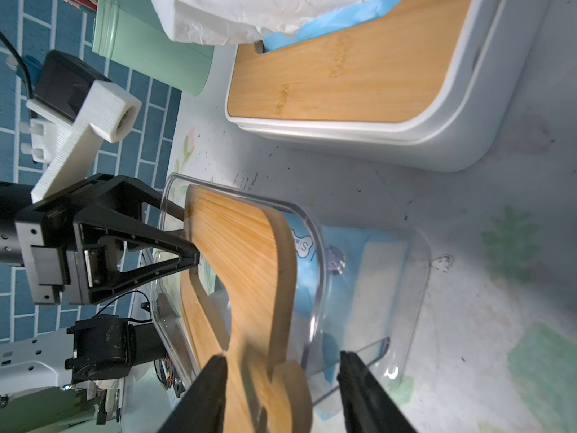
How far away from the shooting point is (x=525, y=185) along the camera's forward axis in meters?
0.13

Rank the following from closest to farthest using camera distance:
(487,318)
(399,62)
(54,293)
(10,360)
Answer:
(399,62) → (487,318) → (54,293) → (10,360)

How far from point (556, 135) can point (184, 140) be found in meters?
0.51

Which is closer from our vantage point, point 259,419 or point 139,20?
point 259,419

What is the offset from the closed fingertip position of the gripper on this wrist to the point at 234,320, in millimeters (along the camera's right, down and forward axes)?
(-20, -11, 12)

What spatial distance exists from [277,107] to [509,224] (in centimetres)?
14.2

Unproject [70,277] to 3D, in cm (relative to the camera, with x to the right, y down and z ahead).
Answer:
(-14.5, 3.8, 15.3)

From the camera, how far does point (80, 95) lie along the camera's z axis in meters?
0.15

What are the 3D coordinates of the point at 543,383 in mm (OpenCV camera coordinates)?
(118, 72, 116)

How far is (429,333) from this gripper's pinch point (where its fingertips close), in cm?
10.6

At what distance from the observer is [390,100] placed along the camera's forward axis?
10.6 cm

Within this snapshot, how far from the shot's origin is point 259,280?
0.294ft

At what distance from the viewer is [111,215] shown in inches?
6.26

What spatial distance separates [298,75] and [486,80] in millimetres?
92

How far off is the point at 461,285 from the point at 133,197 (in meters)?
0.25

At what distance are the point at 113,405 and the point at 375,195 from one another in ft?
3.29

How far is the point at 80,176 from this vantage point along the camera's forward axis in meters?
0.17

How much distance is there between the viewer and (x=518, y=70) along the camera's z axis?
12.8 cm

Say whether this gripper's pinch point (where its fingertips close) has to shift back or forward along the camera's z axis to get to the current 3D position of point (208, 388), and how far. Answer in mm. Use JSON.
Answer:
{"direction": "back", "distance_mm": 21}

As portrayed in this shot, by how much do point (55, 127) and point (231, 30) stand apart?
131 millimetres

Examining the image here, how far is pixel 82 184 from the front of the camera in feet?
0.56

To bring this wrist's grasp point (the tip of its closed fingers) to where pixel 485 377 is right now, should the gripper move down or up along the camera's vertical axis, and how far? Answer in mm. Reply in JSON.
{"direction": "down", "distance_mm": 26}

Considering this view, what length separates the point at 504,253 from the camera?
131 mm

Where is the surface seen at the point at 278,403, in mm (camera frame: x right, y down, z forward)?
(-3, 55, 75)

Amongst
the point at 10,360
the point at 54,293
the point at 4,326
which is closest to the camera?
the point at 54,293

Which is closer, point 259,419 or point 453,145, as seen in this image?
point 259,419

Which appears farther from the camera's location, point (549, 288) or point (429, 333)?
point (429, 333)
